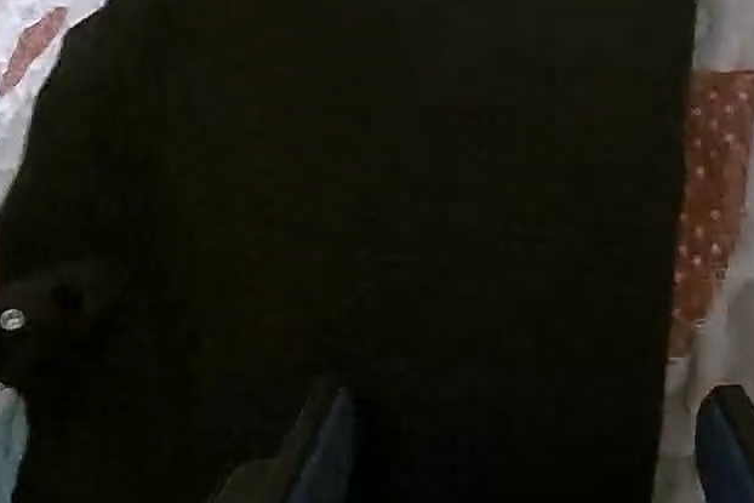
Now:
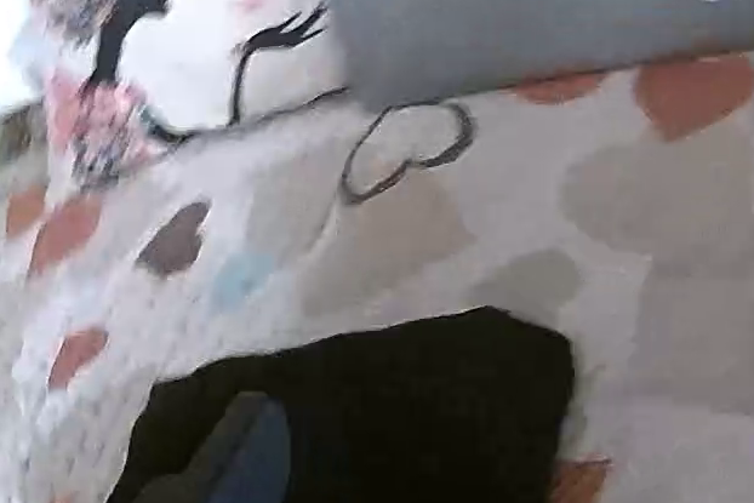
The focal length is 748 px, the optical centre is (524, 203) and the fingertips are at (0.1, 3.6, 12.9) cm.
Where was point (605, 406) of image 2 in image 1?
out of view
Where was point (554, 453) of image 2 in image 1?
[687, 59]
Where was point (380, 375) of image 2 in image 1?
out of view
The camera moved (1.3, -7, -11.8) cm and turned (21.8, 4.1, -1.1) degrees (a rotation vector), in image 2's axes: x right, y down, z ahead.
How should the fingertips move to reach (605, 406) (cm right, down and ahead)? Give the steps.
In image 1: out of view, so can't triangulate
Depth ≈ 32.2 cm
Right of the camera ≈ 3.6 cm
Down from the camera ≈ 9.0 cm
From the fingertips = (right, down, depth) - fingertips = (3.6, 9.0, 32.2) - (0.1, 3.6, 12.9) = (3.5, 5.4, 19.3) cm
Is that point where the fingertips would close? no
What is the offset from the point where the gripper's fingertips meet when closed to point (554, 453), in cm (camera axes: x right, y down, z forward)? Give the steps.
In image 1: (687, 59)
Lens distortion: too large to triangulate
Depth ≈ 30.3 cm
Right of the camera ≈ 1.3 cm
Down from the camera ≈ 10.5 cm
From the fingertips = (right, down, depth) - fingertips = (1.3, 10.5, 30.3) - (0.1, 3.6, 12.9) = (1.2, 6.9, 17.4) cm
Is that point where the fingertips would close? no
